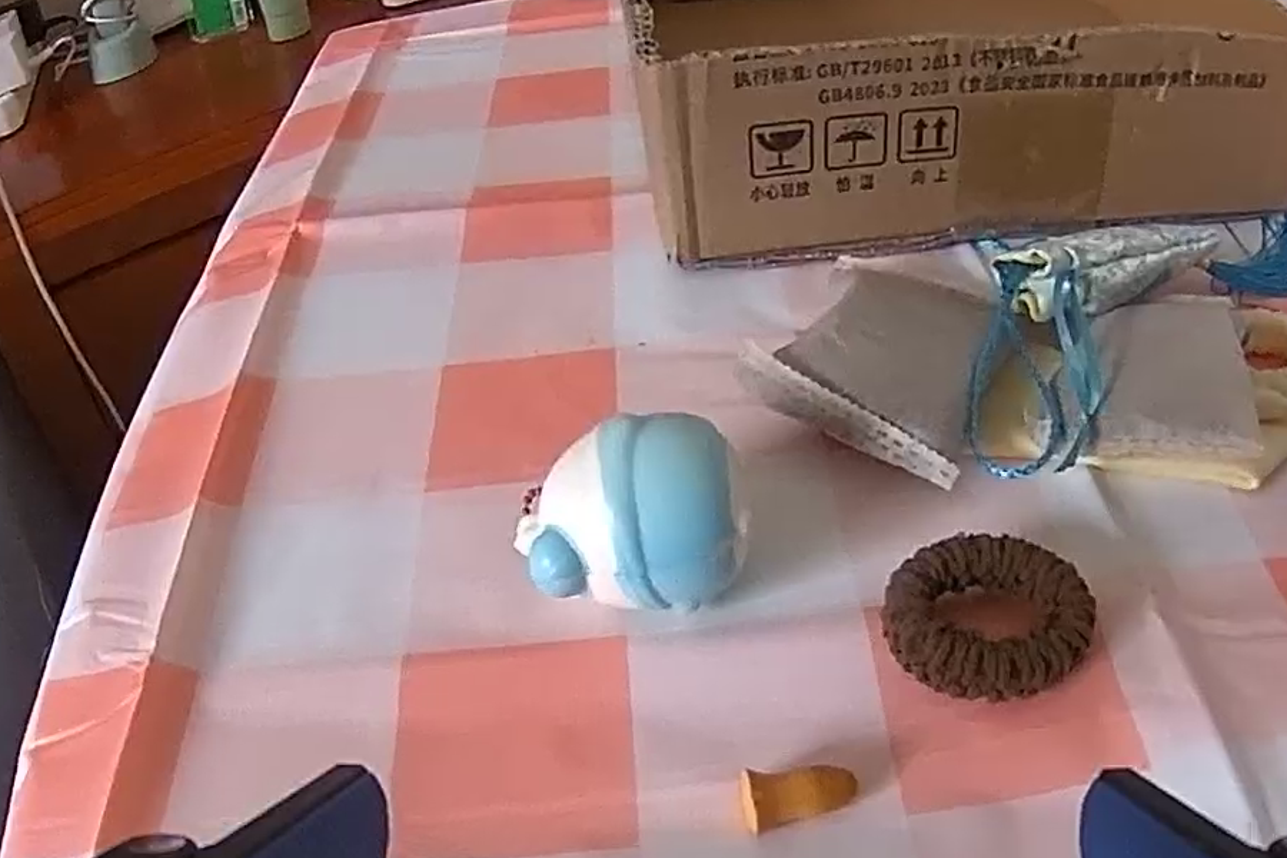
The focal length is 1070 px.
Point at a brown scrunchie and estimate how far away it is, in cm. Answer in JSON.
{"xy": [965, 664], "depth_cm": 22.6}
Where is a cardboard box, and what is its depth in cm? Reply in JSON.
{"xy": [887, 63], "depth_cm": 30.5}
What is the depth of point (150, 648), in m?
0.244
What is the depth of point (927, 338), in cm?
28.9
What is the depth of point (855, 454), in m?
0.291
